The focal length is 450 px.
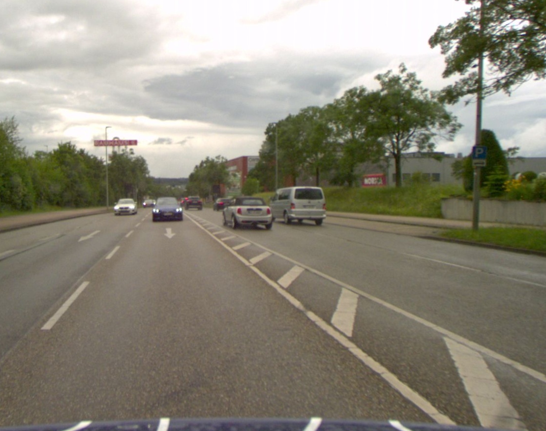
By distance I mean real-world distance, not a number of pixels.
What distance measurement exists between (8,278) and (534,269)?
11254 millimetres

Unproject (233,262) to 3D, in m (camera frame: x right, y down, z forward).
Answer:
(-1.00, 1.10, 10.60)

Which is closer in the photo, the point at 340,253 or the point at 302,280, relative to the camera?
the point at 302,280

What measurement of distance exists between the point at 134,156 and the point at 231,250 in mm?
55953

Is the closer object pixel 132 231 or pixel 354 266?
pixel 354 266

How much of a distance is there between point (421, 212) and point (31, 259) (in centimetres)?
2382

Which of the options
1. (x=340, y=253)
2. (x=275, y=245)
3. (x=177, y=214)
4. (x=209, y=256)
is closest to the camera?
(x=209, y=256)

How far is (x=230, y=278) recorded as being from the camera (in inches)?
341

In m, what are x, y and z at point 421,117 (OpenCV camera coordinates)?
(10.38, -7.34, 36.62)

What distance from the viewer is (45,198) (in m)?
47.2

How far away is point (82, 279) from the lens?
28.0 feet

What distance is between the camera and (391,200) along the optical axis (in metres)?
37.0

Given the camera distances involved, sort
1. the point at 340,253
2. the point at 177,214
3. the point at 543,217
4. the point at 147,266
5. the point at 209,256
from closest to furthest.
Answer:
the point at 147,266
the point at 209,256
the point at 340,253
the point at 543,217
the point at 177,214

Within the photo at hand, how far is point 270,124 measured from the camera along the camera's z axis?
2667 inches

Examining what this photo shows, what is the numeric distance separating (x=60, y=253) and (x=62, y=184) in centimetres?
4670

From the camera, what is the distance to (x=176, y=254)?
11.8 meters

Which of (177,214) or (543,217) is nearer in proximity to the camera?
(543,217)

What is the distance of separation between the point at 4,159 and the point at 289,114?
4375 centimetres

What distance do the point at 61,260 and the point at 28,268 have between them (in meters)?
1.41

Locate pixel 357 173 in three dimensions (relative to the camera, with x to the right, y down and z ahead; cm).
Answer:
(794, -442, 4933)

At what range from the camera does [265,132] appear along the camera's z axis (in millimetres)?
67913

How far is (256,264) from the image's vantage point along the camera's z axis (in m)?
10.3

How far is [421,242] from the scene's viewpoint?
16.7m
